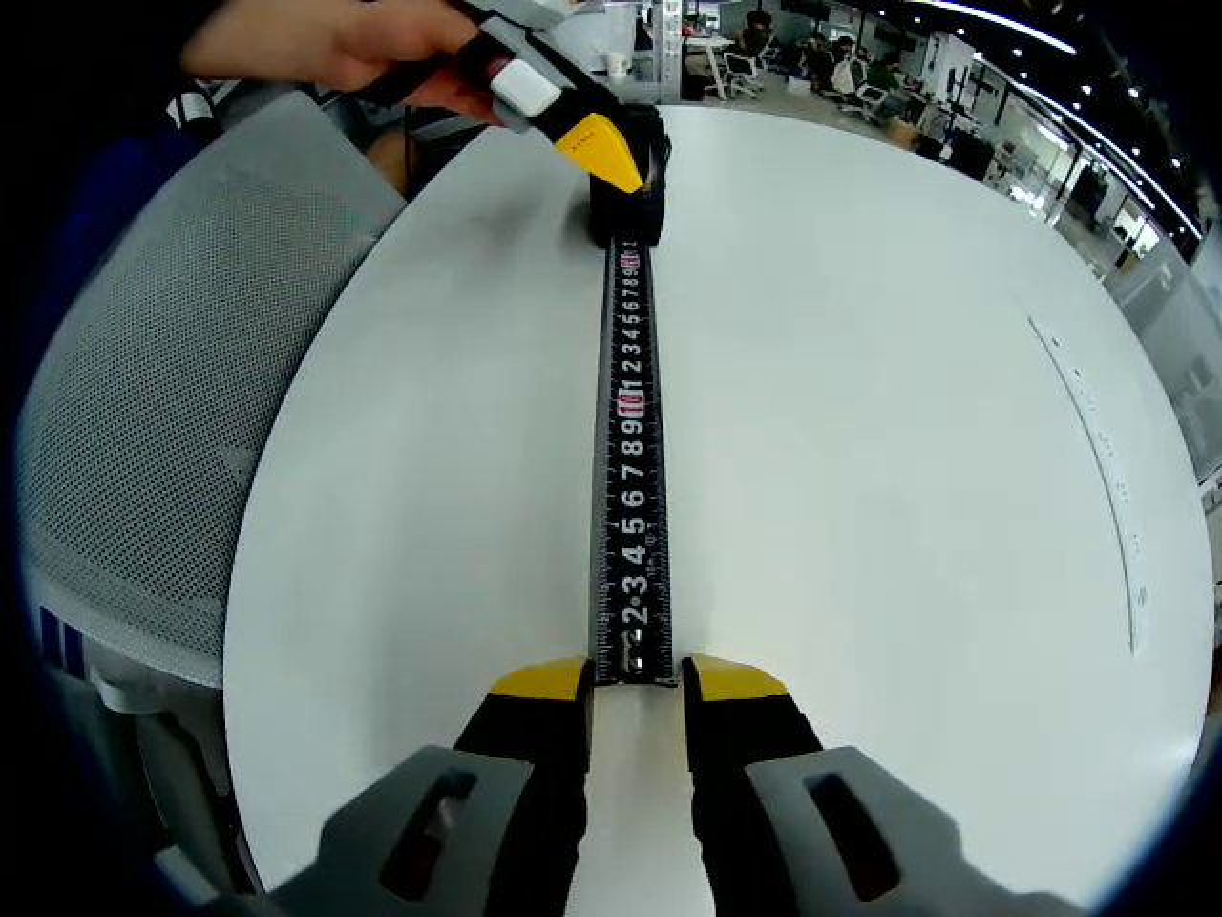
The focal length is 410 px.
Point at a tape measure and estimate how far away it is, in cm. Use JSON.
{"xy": [631, 577], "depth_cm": 12.4}
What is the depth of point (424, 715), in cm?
11.8
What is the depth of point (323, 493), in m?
0.160
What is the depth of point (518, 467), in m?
0.162
